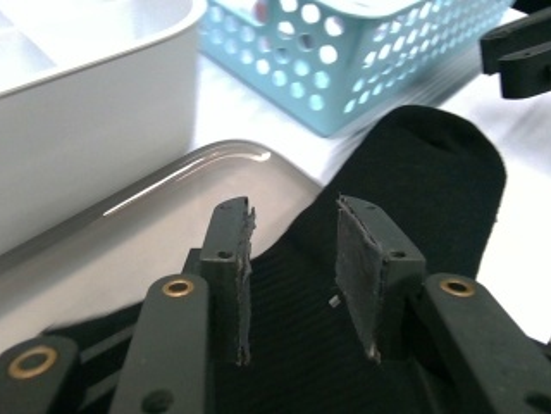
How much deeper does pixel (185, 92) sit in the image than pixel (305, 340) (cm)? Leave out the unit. 2.3
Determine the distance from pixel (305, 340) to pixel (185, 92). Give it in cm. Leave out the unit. 11.9
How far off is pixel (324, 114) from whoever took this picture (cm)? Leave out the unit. 22.5
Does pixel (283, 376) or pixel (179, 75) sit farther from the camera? pixel (179, 75)
